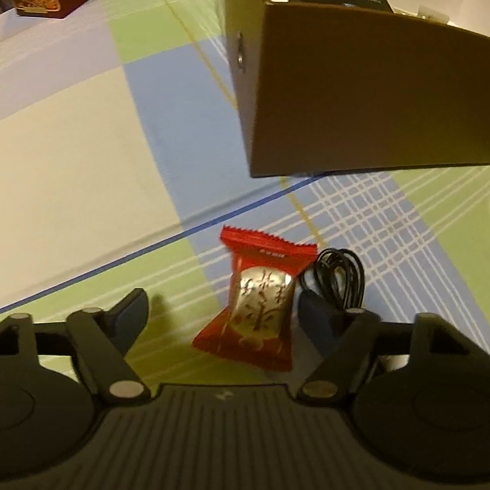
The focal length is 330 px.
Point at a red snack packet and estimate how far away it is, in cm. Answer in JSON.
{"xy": [251, 332], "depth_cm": 14.7}
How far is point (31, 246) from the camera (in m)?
0.187
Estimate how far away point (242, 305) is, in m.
0.148
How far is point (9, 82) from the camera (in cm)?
26.3
